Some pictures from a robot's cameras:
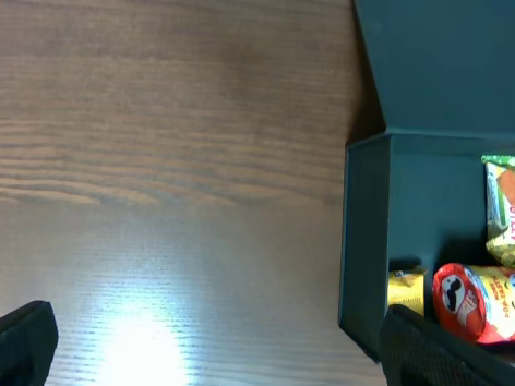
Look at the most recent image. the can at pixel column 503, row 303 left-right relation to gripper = Right.
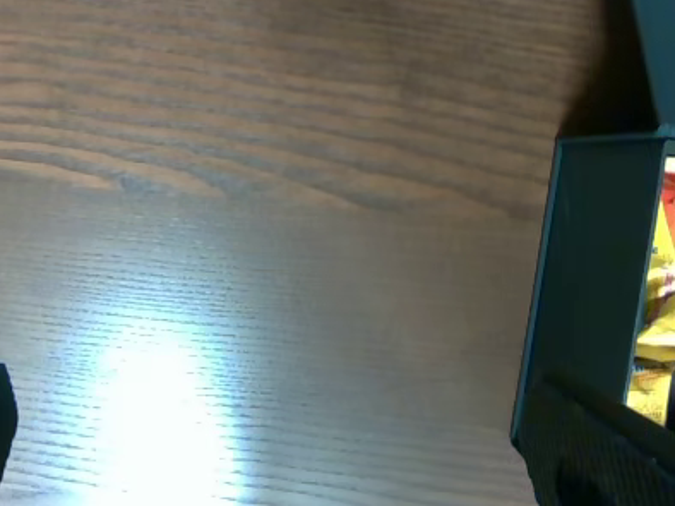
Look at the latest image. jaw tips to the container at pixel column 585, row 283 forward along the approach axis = 6.2 in.
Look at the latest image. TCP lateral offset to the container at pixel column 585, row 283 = Right by 6.3 in.
